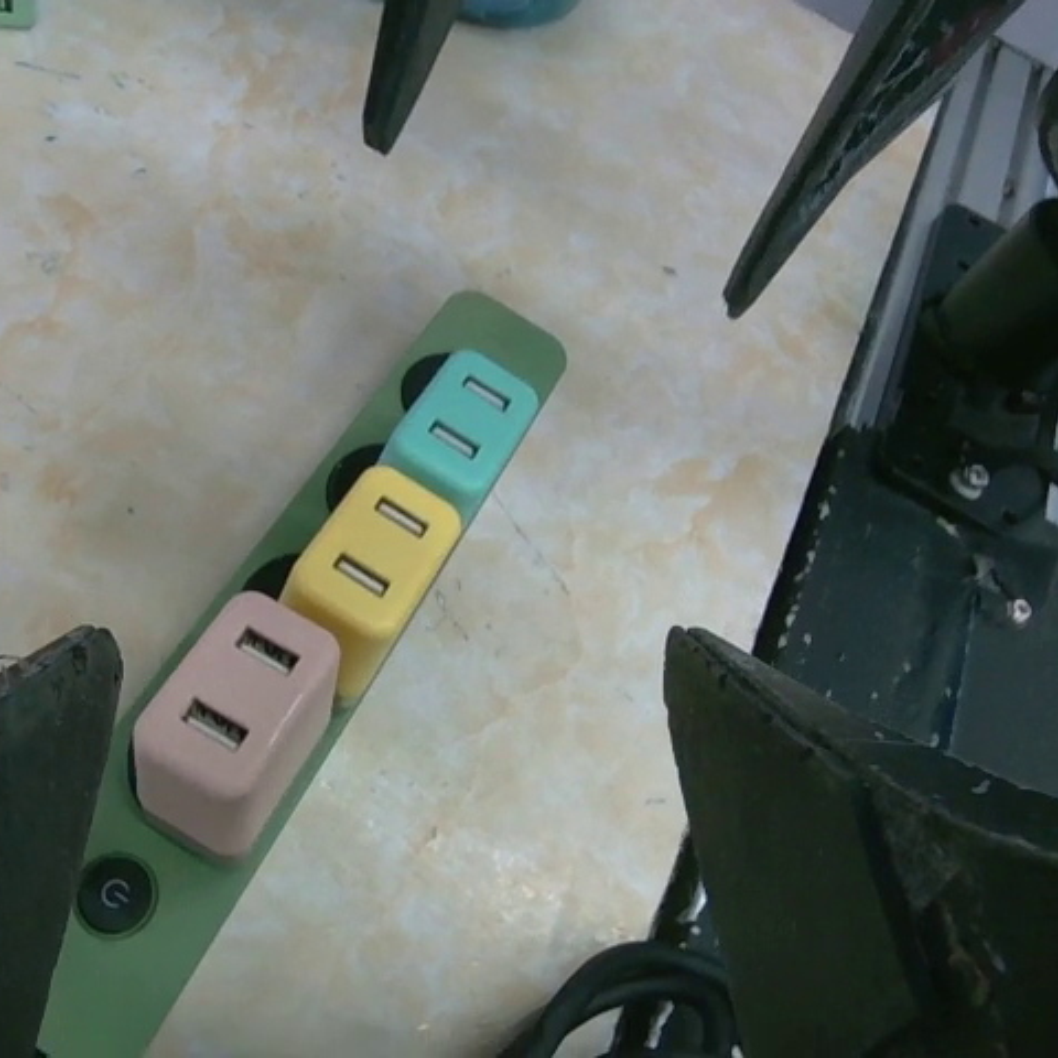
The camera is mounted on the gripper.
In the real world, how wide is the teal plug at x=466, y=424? That'd be about 26mm.
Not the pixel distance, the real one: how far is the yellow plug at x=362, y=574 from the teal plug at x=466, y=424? Approximately 49mm.
